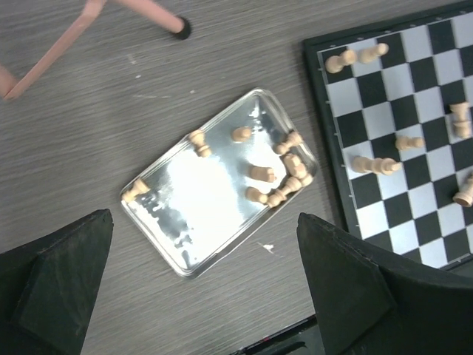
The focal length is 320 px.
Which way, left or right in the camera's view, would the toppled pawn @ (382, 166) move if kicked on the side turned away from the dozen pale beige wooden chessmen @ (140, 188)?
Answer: left
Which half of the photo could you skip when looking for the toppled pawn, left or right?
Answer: left
